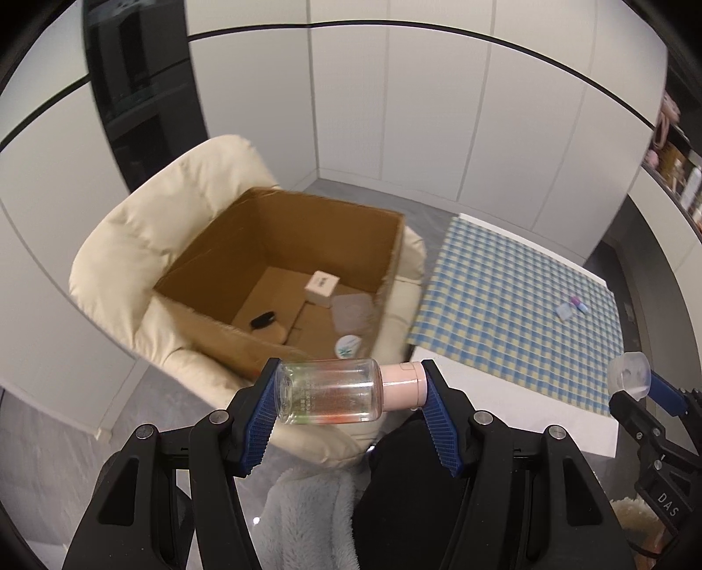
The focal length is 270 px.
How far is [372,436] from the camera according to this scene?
16.93 inches

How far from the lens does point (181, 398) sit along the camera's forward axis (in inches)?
32.41

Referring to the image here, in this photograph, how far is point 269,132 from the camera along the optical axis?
3.548 feet

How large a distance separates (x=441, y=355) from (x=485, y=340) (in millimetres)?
101

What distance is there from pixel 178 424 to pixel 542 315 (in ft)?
3.86

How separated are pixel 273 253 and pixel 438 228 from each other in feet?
3.44

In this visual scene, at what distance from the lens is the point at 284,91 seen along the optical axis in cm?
101.1

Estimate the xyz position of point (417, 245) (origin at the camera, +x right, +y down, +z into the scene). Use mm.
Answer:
(147, -111, 563)

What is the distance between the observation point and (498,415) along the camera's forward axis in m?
0.38

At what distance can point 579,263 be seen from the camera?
3.944 ft

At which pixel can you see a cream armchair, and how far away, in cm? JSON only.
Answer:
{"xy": [145, 228], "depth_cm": 38.3}

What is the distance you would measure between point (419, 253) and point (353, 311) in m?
0.20

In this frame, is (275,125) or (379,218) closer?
(379,218)

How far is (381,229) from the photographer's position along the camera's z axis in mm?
450

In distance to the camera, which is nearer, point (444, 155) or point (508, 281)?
point (508, 281)

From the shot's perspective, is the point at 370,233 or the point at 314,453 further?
the point at 370,233

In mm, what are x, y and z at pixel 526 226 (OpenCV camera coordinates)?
(1008, -402, 1263)

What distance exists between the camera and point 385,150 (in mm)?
1338
